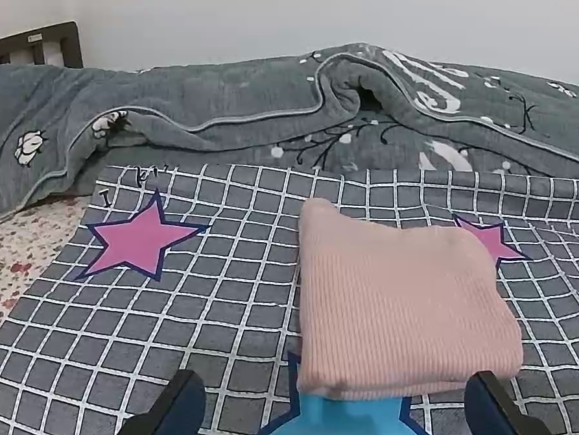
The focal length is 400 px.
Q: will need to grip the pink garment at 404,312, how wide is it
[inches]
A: 7.3 in
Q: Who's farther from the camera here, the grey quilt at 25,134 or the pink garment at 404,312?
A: the grey quilt
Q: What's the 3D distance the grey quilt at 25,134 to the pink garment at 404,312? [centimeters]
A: 74.2 cm
